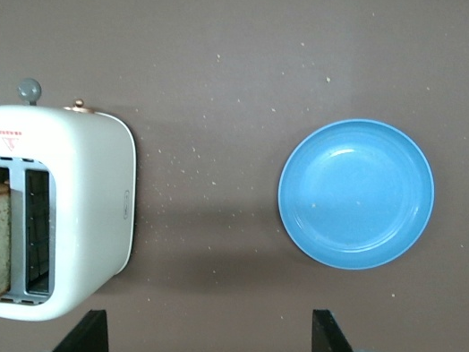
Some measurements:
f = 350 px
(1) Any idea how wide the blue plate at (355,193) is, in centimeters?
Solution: 20.0
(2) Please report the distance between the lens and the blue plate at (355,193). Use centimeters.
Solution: 46.6
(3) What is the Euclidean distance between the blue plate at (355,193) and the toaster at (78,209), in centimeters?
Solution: 34.2
